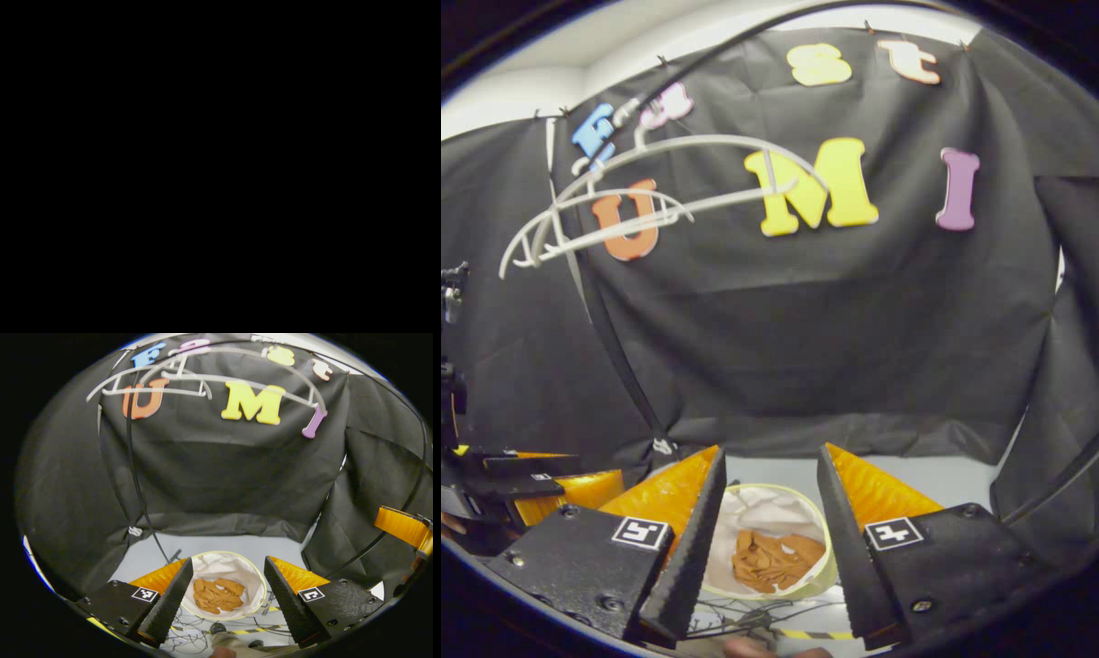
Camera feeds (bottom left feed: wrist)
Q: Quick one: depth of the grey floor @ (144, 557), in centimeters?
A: 99.3 cm
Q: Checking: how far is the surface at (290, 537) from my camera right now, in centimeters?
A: 119.1 cm
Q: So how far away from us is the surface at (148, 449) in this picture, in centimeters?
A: 71.9 cm
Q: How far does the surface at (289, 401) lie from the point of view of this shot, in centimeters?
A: 53.7 cm
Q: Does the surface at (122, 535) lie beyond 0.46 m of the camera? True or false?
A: True
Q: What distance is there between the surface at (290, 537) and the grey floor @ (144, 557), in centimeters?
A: 132.5 cm
